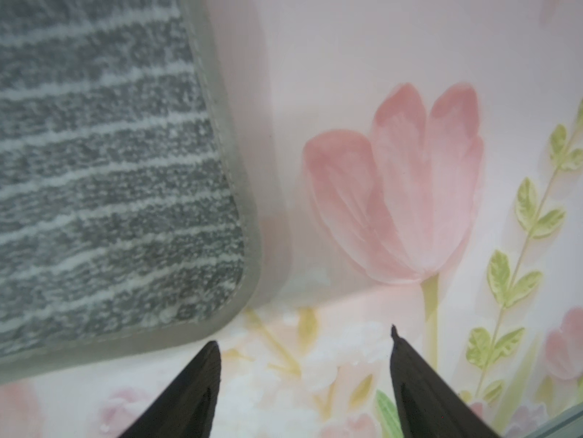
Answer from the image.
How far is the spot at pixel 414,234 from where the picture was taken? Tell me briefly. The depth of the spot at pixel 414,234 is 13.3cm.
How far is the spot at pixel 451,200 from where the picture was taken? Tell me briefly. The depth of the spot at pixel 451,200 is 13.5cm.
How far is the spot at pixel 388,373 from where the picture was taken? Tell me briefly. The depth of the spot at pixel 388,373 is 14.7cm.
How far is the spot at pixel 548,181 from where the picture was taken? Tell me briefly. The depth of the spot at pixel 548,181 is 15.1cm.
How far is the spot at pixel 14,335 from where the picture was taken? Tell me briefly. The depth of the spot at pixel 14,335 is 9.8cm.
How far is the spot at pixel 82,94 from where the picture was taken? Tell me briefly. The depth of the spot at pixel 82,94 is 8.7cm.
